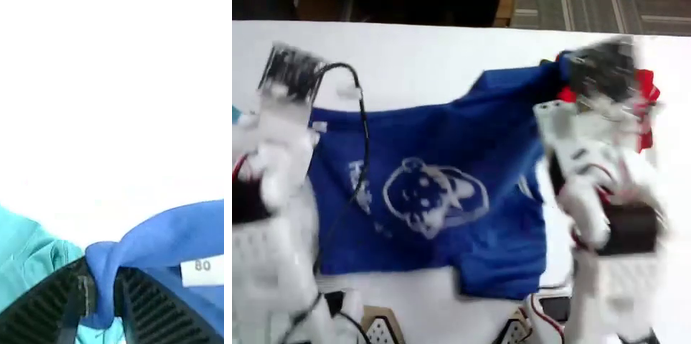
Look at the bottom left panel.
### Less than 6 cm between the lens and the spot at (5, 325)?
No

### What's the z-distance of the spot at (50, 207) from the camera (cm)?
37.5

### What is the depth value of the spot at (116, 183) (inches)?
14.0

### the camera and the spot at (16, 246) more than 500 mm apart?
No

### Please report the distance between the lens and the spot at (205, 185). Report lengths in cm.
32.4

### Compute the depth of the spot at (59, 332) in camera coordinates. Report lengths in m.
0.099

